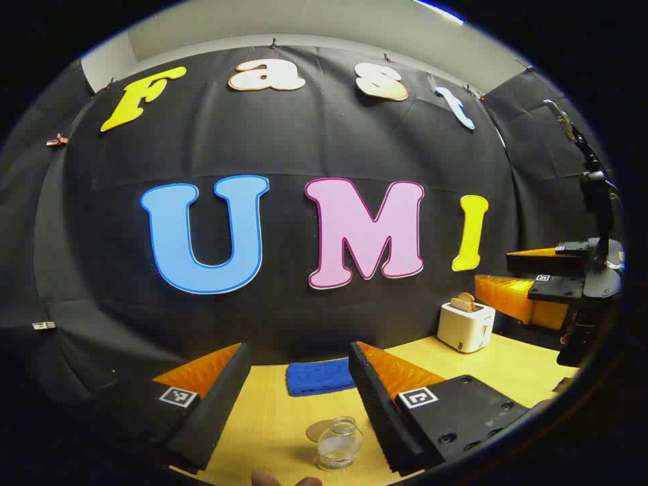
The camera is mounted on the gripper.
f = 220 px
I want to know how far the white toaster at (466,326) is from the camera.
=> ~529 millimeters.
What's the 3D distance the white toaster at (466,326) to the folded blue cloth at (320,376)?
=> ~480 millimeters.
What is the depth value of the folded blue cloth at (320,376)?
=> ~508 millimeters.
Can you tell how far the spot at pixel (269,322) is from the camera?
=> ~536 millimeters.
